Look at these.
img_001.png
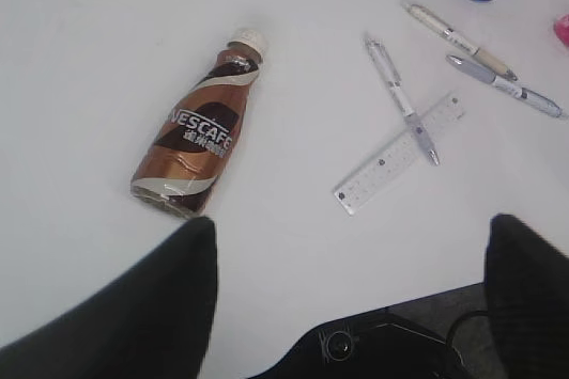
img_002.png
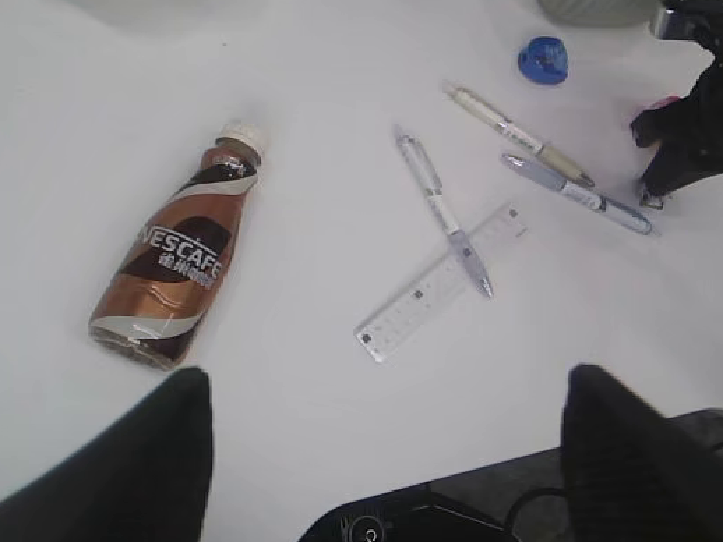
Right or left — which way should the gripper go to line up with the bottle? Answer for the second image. left
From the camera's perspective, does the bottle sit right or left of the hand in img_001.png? left
